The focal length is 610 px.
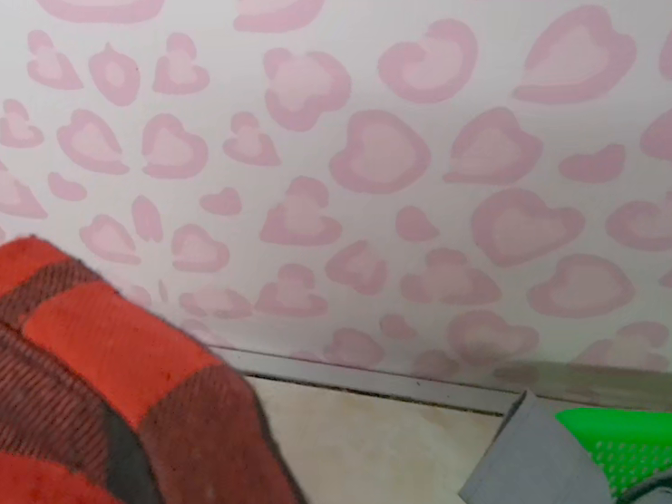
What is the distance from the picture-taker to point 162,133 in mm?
457

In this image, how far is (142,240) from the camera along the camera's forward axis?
1.792 feet

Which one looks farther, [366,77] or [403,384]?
[403,384]

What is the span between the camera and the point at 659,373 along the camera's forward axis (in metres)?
0.596

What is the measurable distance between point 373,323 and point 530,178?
0.197 meters

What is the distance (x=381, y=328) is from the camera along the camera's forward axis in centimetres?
59.6

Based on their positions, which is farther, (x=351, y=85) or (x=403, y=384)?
(x=403, y=384)

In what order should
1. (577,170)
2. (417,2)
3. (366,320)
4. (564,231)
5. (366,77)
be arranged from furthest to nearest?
(366,320)
(564,231)
(577,170)
(366,77)
(417,2)

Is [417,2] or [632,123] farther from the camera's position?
[632,123]

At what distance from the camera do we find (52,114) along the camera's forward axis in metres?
0.451

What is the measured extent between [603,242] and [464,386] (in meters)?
0.198

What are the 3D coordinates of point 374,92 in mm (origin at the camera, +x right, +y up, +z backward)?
(22, 101, -421)

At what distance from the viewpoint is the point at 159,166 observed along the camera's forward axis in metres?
0.482

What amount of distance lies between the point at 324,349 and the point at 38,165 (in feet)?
1.062

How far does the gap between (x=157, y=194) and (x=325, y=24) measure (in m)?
0.206

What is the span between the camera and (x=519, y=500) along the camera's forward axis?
443 millimetres

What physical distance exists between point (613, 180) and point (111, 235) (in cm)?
40.1

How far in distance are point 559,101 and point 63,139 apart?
36.3cm

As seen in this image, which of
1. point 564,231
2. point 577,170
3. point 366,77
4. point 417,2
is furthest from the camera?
point 564,231

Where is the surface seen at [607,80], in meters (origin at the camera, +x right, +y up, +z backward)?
(0.156, 0.098, -0.407)

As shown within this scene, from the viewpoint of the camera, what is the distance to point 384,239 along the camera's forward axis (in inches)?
20.32

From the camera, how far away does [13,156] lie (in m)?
0.484

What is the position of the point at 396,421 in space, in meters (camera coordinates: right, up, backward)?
(0.048, -0.143, -0.593)
